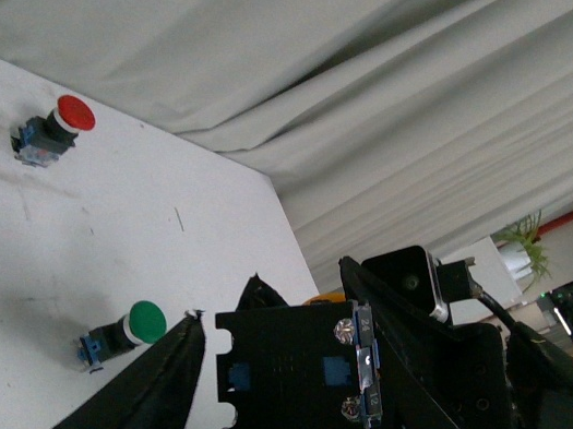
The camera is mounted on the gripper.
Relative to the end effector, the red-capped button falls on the left.
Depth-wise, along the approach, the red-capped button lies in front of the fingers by 0.329 m.
